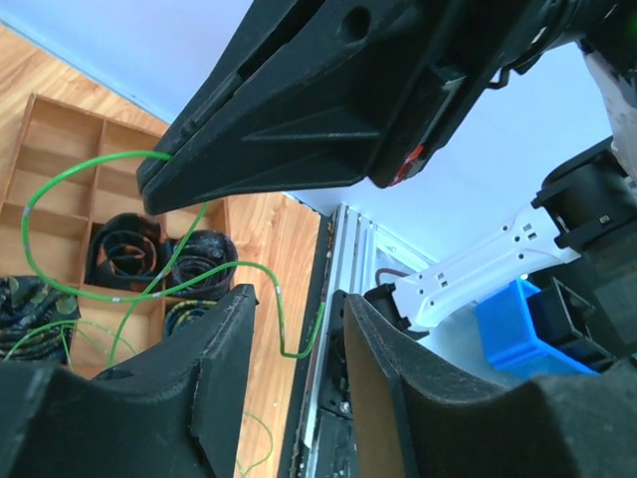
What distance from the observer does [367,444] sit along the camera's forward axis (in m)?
0.091

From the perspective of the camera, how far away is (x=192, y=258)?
1.699ft

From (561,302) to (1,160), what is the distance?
0.889m

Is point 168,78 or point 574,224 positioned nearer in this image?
point 574,224

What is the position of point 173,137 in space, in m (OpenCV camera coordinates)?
(-0.044, -0.030, 0.128)

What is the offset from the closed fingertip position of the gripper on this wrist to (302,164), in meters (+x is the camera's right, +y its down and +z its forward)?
(0.001, -0.047, 0.006)

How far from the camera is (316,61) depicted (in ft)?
0.374

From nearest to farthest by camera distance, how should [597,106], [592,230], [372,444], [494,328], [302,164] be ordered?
[372,444]
[302,164]
[592,230]
[597,106]
[494,328]

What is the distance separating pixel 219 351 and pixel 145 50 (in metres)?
0.733

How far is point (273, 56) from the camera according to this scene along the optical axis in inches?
4.66

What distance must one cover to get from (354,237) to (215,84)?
0.696 metres

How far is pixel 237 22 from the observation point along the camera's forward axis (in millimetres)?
644

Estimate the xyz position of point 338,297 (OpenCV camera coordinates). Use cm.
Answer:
(3.2, 9.3, 69.2)

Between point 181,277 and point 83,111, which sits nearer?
point 181,277

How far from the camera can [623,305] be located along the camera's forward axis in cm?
177.2

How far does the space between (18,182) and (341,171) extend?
483mm

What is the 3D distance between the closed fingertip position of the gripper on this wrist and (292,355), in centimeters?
45.4

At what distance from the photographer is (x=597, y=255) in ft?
1.326

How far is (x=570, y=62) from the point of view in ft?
2.048

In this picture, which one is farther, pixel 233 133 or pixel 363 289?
pixel 363 289

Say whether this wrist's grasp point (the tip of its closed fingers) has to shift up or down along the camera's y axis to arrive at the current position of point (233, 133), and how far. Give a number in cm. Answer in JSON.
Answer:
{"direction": "up", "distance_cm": 5.0}

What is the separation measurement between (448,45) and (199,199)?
0.089 metres

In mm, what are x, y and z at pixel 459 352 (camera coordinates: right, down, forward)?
(259, 208, 799)

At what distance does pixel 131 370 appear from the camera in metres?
0.073

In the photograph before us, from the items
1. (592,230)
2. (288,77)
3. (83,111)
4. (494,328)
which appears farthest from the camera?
(494,328)

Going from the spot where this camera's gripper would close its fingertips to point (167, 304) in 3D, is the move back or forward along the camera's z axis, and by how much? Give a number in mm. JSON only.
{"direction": "forward", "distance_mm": 324}
